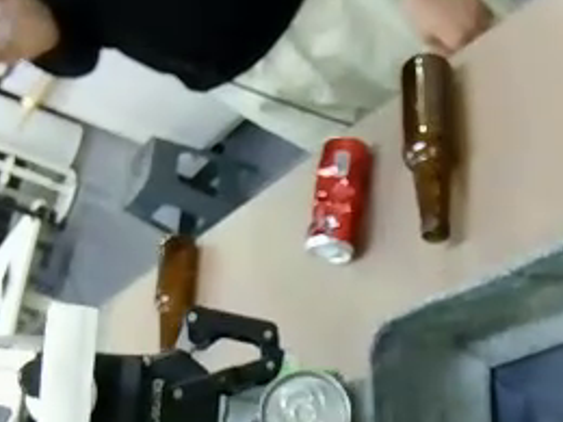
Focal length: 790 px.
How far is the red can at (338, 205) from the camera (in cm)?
82.8
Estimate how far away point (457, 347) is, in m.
0.606
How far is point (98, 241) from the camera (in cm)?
422.9
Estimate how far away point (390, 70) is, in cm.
100.6
